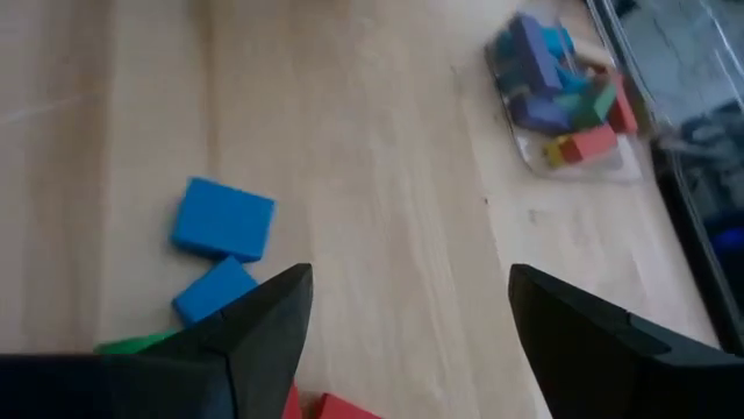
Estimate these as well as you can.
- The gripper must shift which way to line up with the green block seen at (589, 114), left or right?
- right
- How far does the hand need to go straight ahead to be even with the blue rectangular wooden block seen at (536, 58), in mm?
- about 238mm
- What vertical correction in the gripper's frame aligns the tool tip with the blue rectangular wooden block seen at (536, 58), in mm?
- 65mm up
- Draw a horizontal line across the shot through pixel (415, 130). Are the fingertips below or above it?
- below
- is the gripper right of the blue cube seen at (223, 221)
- yes
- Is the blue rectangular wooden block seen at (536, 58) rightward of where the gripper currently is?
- yes
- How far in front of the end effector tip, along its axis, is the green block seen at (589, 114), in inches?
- about 10.1in
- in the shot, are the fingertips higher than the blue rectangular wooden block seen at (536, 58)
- no
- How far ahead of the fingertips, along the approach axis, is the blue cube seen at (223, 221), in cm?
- about 5.5cm
